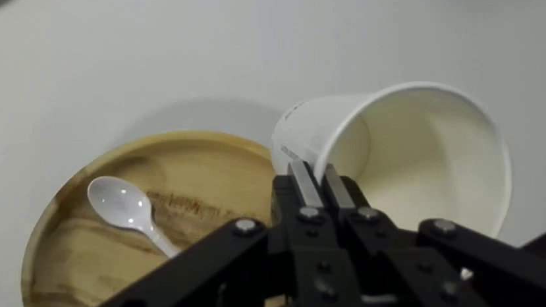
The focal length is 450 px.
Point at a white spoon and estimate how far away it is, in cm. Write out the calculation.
Position in the image: (121, 202)
Edges: (127, 229), (146, 194)
Size in the image = √((146 − 127)² + (229 − 194)²) = 40 px
True size ≈ 3.3 cm
Distance from the camera = focal length × true size ÷ size in the image = 450 × 3.3 ÷ 40 = 37.1 cm
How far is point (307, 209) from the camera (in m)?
0.127
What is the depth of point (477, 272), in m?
0.109
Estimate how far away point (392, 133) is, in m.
0.231
